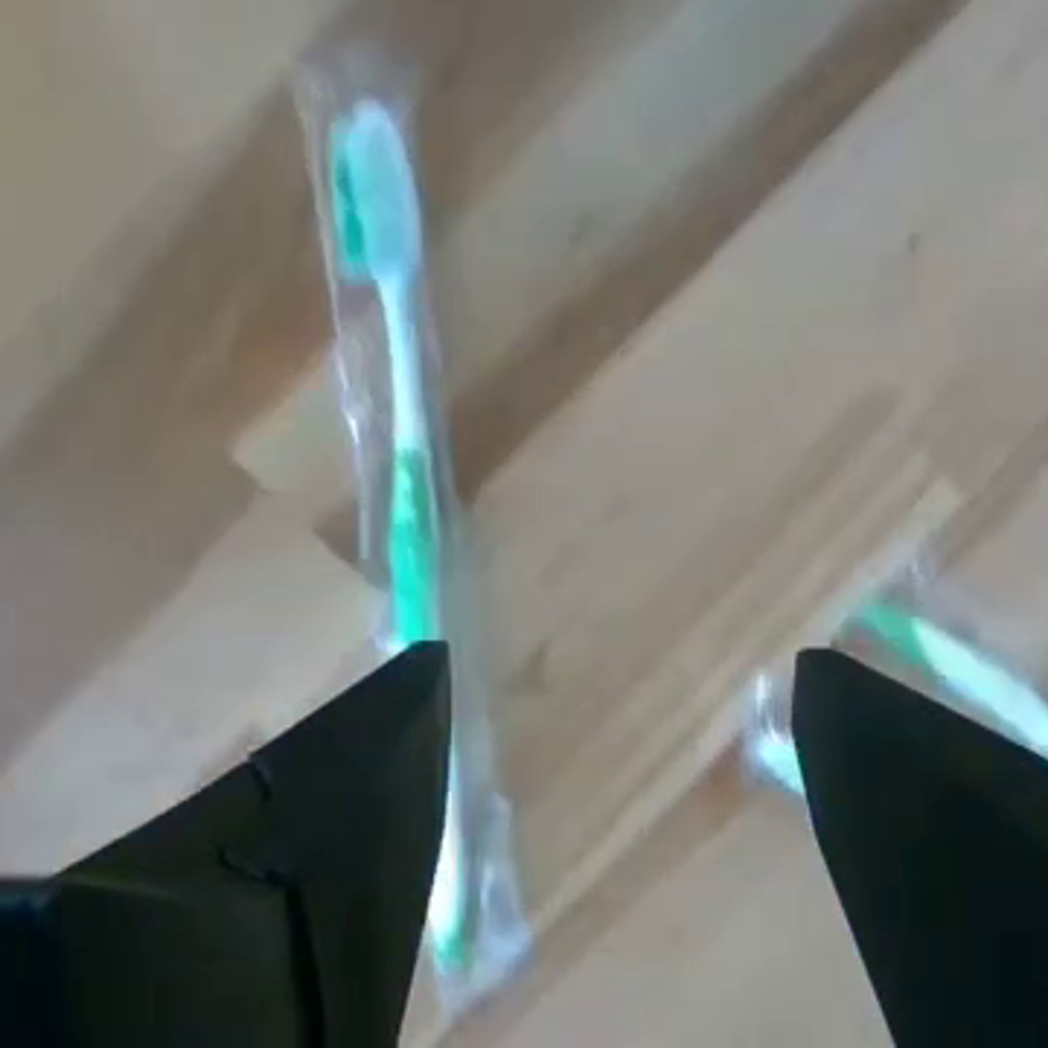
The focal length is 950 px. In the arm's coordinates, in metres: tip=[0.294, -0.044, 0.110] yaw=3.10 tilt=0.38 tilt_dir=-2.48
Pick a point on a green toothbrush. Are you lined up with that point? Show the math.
Green toothbrush: pixel (411, 545)
Going straight down, the gripper lands at: (444, 571)
Offset right in the picture ≈ -0.007 m
Offset up in the picture ≈ 0.006 m
Picture right, in the arm's axes = (cos(yaw), sin(yaw)) = (cos(3.10), sin(3.10)) = (-0.999, 0.042)
Picture up, in the arm's axes = (-sin(yaw), cos(yaw)) = (-0.042, -0.999)
Move = offset right × picture right + offset up × picture up = -0.007 × (-0.999, 0.042) + 0.006 × (-0.042, -0.999) = (0.007, -0.006) m
New position = tip + move = (0.294, -0.044) + (0.007, -0.006) = (0.301, -0.050) m
Length of the move = √(0.007² + (-0.006)²) = 0.009 m
Lined up (within 0.02 m)? 0.009 < 0.02, so yes
